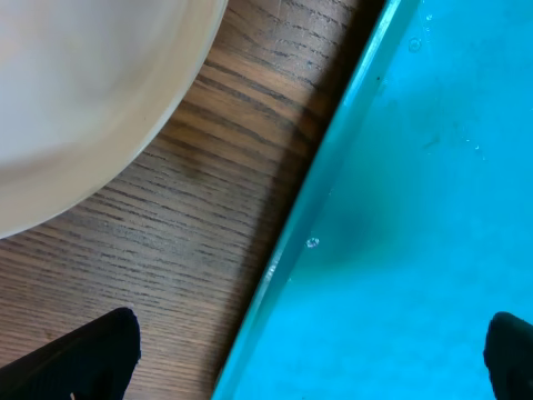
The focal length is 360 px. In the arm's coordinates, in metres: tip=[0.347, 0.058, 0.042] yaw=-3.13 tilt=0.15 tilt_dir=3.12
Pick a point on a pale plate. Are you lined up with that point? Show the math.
Pale plate: at (54, 100)
Where the gripper would land: (291, 233)
Error right in the image ≈ -0.069 m
Error up in the image ≈ 0.052 m
Image right, in the arm's axes = (cos(yaw), sin(yaw)) = (cos(-3.13), sin(-3.13)) = (-1.000, -0.012)
Image up, in the arm's axes = (-sin(yaw), cos(yaw)) = (0.012, -1.000)
Move = error right × image right + error up × image up = -0.069 × (-1.000, -0.012) + 0.052 × (0.012, -1.000) = (0.070, -0.051) m
Target = tip + move = (0.347, 0.058) + (0.070, -0.051) = (0.417, 0.007) m
Length of the move = √(0.070² + (-0.051)²) = 0.087 m
Lined up (within 0.02 m)? 0.087 ≥ 0.02, so no
